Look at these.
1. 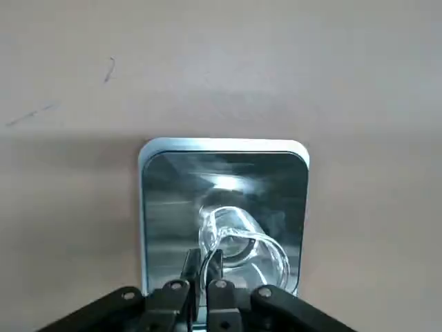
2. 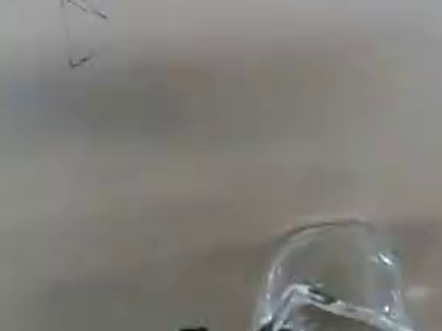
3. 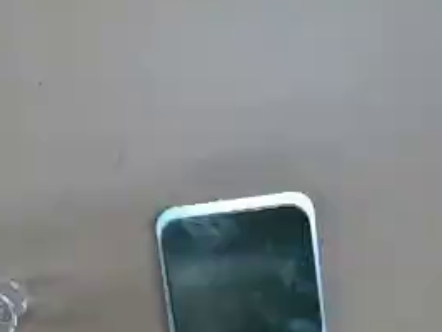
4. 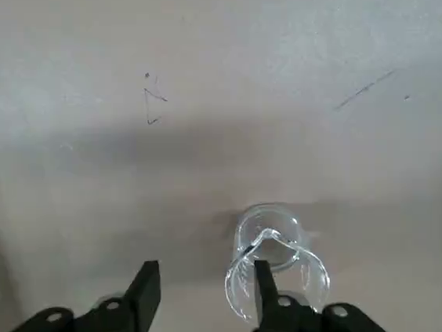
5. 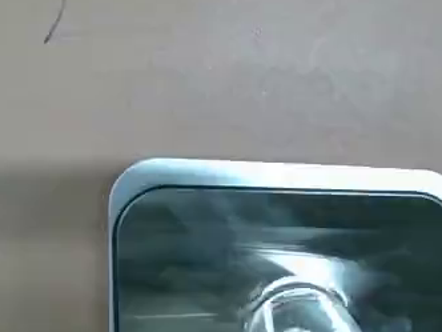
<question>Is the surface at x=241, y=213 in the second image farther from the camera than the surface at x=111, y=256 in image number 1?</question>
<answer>No</answer>
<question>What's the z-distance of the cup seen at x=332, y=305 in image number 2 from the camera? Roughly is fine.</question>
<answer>0.20 m</answer>
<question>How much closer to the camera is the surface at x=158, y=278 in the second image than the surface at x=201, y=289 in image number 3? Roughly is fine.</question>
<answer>0.39 m</answer>
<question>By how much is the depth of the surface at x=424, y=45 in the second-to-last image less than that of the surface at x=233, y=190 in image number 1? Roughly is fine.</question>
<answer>0.05 m</answer>
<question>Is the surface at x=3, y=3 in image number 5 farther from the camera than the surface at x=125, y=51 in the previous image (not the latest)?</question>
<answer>Yes</answer>
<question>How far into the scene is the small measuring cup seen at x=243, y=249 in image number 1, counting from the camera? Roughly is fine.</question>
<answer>0.22 m</answer>
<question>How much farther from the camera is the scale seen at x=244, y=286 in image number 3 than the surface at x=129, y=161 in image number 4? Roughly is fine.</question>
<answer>0.39 m</answer>
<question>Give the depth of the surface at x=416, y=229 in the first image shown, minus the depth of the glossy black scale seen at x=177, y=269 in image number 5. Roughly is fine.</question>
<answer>0.08 m</answer>
